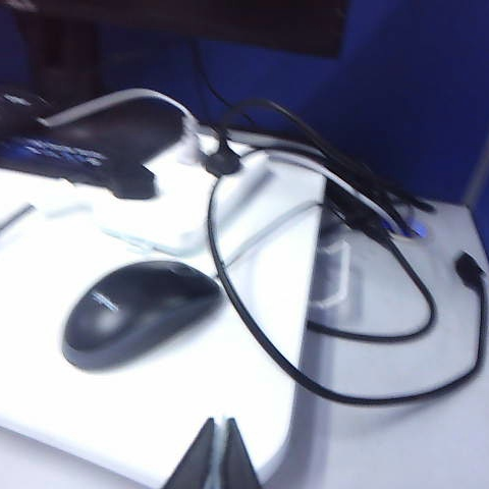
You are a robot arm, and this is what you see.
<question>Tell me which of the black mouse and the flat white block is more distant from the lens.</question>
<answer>The flat white block.</answer>
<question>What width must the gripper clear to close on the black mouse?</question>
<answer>~0.06 m.</answer>
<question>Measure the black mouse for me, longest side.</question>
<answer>~0.10 m.</answer>
